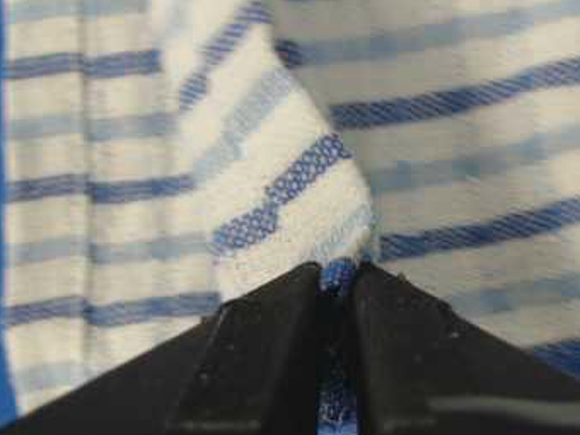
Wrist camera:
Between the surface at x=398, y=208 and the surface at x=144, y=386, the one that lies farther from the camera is the surface at x=398, y=208.
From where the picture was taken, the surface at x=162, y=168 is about 23 cm away.
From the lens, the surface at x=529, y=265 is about 20 cm away.
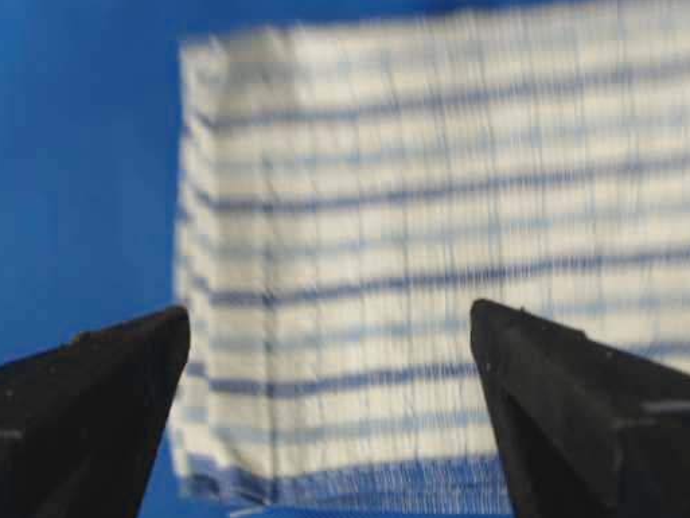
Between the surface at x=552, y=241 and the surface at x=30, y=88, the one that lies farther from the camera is the surface at x=30, y=88.
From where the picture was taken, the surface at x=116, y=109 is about 29 cm away.
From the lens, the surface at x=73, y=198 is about 28 cm away.
